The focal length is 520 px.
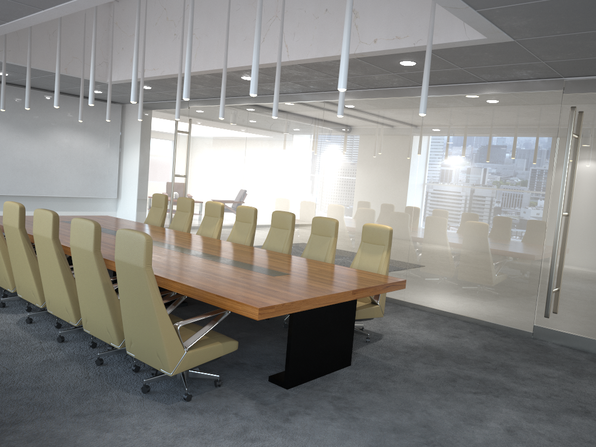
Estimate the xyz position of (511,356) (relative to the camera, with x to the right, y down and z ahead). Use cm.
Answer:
(257, 160, 620)

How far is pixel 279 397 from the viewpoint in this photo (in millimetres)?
4505

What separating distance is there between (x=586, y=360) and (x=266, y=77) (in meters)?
6.08

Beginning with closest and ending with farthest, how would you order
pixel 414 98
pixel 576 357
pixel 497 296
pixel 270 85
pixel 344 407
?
1. pixel 344 407
2. pixel 576 357
3. pixel 497 296
4. pixel 414 98
5. pixel 270 85

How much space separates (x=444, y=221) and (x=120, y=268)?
5242 millimetres

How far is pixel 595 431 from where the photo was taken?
4.36 m

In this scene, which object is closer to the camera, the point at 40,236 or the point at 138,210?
the point at 40,236

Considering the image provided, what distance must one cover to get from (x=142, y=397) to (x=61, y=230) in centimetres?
398

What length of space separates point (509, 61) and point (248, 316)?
4.45 metres

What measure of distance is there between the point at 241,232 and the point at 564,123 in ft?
15.9

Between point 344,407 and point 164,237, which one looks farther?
point 164,237

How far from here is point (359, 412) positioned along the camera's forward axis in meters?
4.35

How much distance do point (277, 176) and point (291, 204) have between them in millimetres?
658

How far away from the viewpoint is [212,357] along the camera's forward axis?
439cm

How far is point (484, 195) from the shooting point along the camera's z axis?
748 centimetres

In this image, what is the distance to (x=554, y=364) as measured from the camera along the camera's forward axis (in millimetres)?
6051

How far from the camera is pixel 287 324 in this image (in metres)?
6.59

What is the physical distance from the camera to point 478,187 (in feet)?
24.7

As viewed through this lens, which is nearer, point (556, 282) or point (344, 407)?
point (344, 407)

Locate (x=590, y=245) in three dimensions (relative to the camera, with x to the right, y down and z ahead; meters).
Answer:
(3.75, 0.29, 6.63)

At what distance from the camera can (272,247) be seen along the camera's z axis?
7709 mm

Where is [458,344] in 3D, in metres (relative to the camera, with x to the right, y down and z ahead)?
(2.03, 1.53, 6.50)

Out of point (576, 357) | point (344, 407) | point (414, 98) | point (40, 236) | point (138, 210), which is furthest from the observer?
point (138, 210)
